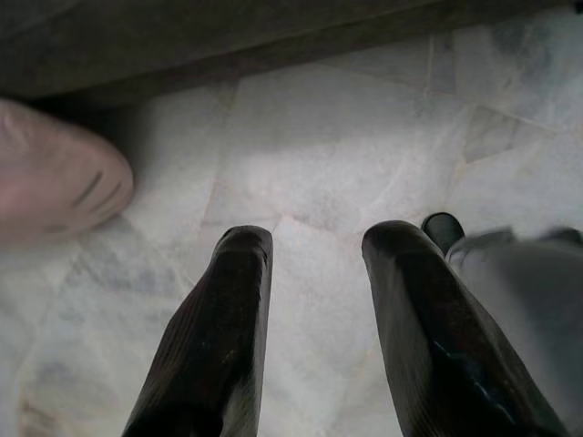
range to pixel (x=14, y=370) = 32 inches
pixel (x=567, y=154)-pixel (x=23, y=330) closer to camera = Pixel (x=567, y=154)
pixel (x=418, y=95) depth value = 24 inches
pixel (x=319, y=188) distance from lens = 26 inches
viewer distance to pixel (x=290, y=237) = 26 inches
